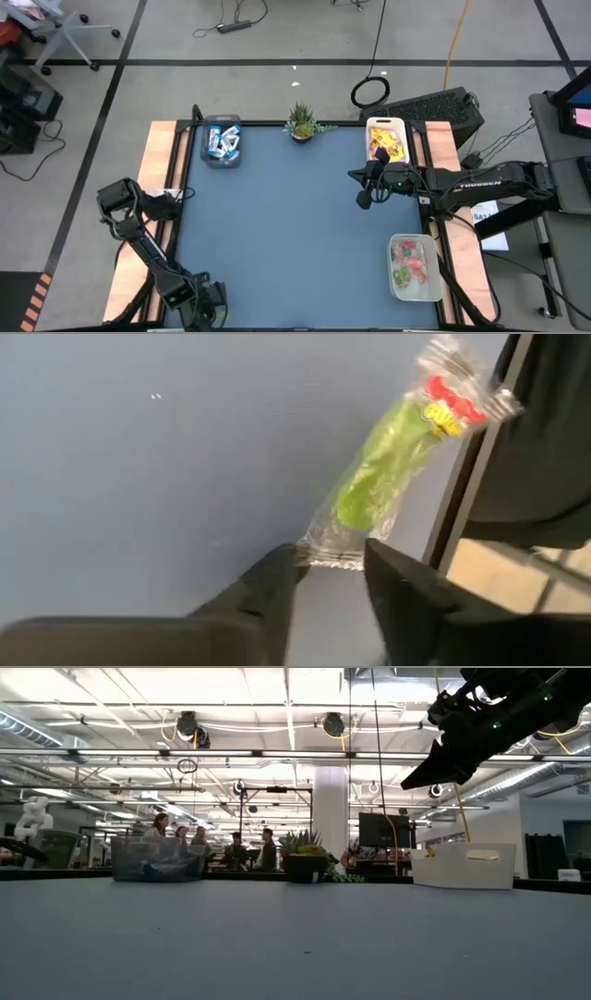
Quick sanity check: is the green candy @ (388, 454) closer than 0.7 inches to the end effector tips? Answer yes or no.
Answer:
No
